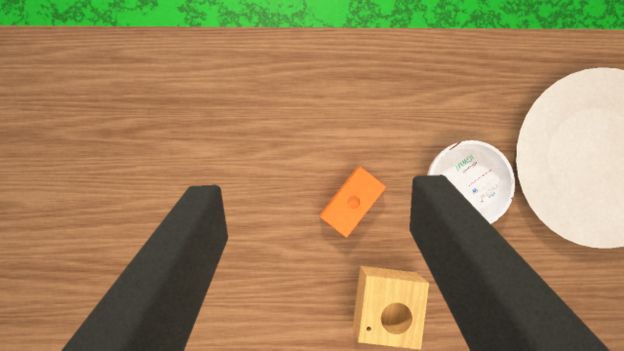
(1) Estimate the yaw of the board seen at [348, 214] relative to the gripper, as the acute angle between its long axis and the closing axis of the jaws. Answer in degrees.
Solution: 49 degrees
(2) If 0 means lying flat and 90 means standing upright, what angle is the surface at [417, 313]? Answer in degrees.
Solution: 1 degree
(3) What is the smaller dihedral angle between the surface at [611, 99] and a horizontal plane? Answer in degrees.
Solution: 22 degrees
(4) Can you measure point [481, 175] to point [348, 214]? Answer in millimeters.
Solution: 153 mm
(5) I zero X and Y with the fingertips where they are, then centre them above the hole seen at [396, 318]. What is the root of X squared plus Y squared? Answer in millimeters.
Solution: 154 mm
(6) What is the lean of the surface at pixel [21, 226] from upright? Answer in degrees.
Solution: 90 degrees
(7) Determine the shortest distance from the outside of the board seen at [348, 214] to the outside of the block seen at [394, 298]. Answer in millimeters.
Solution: 37 mm
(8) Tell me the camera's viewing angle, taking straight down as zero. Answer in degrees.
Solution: 2 degrees
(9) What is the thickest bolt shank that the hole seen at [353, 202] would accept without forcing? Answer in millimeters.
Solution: 14 mm
